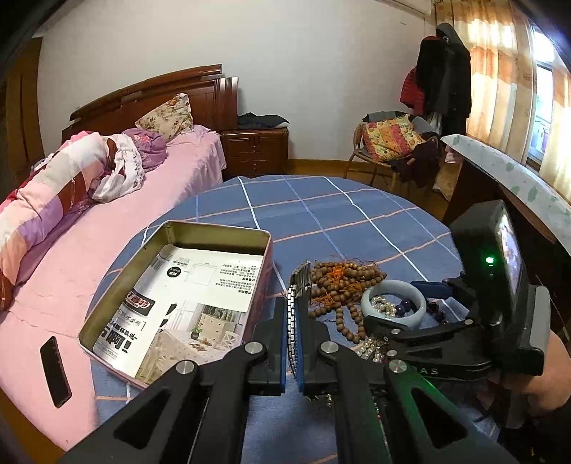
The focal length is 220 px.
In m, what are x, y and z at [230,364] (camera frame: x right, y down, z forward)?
(-0.019, 0.045, 0.065)

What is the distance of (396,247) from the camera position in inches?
11.80

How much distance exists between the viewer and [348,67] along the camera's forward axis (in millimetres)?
1611

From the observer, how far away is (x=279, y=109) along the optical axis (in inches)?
71.48

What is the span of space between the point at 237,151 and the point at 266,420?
171.9cm

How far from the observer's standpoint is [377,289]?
8.77 inches

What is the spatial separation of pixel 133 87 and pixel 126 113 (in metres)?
0.25

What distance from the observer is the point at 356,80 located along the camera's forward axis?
5.566 ft

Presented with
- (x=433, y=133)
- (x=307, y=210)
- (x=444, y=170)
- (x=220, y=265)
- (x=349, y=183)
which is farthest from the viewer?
(x=444, y=170)

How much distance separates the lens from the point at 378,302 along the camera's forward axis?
218 mm

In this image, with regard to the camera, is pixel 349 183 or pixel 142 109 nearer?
pixel 349 183

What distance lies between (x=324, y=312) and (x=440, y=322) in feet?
0.46

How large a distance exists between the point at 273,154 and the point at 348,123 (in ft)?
2.99

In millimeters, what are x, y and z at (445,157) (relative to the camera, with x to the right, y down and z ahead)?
(941, -459, 1015)

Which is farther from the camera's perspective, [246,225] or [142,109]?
[142,109]

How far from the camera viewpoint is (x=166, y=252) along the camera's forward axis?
0.26m

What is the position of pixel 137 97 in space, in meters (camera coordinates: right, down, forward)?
(-1.281, -1.205, 1.346)

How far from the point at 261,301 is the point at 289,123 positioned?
188.4cm

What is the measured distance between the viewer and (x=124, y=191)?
0.74 meters

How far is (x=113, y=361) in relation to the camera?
0.431 feet

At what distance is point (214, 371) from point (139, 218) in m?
0.71

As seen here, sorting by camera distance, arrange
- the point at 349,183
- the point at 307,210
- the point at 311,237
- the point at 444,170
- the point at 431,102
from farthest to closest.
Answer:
the point at 444,170 → the point at 431,102 → the point at 349,183 → the point at 307,210 → the point at 311,237

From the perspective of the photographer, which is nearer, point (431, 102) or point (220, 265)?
point (220, 265)
